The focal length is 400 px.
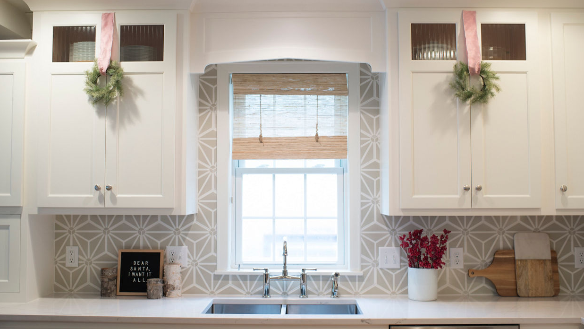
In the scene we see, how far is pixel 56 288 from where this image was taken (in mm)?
2405

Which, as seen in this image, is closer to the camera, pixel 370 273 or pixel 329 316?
pixel 329 316

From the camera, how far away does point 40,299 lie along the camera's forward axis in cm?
221

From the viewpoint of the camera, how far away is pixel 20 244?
2.13 metres

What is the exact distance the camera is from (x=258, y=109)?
8.03ft

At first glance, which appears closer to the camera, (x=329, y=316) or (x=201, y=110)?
(x=329, y=316)

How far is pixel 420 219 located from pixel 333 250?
1.83 feet

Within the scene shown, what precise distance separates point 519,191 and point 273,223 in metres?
1.38

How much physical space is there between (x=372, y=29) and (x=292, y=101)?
2.04 ft

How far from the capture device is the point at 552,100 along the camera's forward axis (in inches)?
81.9

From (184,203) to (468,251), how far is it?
166 centimetres

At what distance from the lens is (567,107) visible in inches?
81.8

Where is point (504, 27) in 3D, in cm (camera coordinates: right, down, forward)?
(112, -72, 211)

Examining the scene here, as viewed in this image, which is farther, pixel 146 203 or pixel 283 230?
pixel 283 230

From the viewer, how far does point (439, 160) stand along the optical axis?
206 centimetres

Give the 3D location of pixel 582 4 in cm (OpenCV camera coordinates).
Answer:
(154, -85, 212)

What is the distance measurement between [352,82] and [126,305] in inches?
69.8

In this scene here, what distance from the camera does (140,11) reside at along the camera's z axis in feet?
7.00

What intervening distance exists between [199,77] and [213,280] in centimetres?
122

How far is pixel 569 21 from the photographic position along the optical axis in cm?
210

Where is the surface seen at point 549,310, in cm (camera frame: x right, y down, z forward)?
(130, 73, 201)
